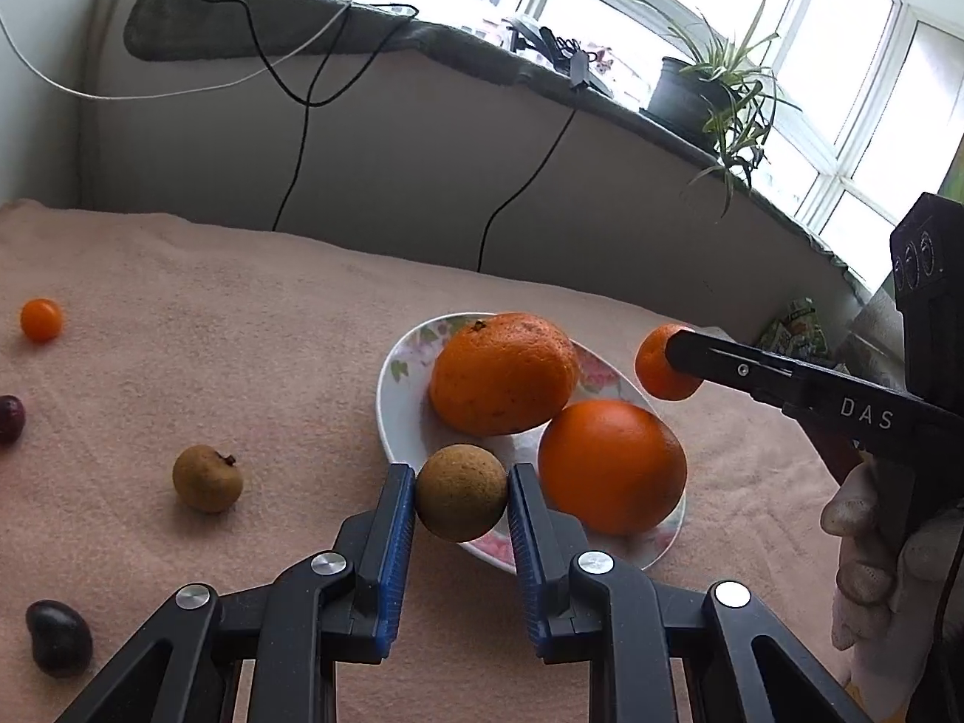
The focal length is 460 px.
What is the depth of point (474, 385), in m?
0.205
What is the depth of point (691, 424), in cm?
34.3
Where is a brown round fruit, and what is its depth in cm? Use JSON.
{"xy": [460, 497], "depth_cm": 11.0}
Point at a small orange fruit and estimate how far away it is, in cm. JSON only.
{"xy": [612, 467], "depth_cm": 18.4}
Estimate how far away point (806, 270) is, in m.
0.717
